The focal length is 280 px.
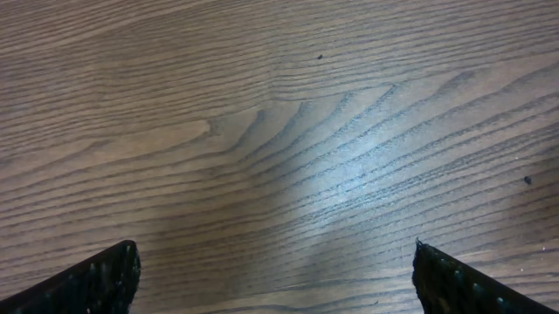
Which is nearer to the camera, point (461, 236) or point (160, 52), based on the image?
point (461, 236)

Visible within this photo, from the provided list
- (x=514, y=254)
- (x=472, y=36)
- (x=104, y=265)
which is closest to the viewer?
(x=104, y=265)

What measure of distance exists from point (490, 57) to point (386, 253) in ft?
0.505

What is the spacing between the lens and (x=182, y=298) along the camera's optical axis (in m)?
0.186

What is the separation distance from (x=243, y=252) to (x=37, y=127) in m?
0.179

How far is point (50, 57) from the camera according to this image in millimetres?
217

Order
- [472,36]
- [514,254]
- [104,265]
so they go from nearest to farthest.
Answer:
[104,265], [514,254], [472,36]

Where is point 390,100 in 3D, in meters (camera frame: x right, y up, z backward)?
(0.076, 0.039, -0.196)

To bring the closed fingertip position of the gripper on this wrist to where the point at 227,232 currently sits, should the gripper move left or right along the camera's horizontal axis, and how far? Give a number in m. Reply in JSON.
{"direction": "left", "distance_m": 0.034}

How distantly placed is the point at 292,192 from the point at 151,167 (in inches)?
3.95

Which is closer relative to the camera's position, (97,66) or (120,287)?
(120,287)

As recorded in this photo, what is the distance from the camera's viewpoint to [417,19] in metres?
0.203

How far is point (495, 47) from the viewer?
0.196 metres

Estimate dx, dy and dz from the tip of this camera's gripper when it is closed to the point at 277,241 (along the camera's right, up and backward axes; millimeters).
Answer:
(-1, -22, -92)

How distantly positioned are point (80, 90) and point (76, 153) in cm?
4.8

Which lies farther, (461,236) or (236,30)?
(236,30)

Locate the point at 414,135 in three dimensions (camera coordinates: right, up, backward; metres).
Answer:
(0.091, 0.015, -0.192)

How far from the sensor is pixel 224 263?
0.188 m

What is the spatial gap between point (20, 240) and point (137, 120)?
0.383 feet

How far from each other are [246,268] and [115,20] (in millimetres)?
210

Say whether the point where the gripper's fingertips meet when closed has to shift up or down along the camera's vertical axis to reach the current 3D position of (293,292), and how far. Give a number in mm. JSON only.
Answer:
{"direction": "down", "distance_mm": 54}

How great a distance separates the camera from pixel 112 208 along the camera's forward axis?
197 millimetres

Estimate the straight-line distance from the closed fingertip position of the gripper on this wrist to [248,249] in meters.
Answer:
0.099

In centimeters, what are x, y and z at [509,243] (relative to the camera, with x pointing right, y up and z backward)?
(14.6, -5.5, -17.9)

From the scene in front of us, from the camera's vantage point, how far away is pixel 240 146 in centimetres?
19.8

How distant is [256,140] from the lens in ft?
0.649

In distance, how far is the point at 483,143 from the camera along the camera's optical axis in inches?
7.41
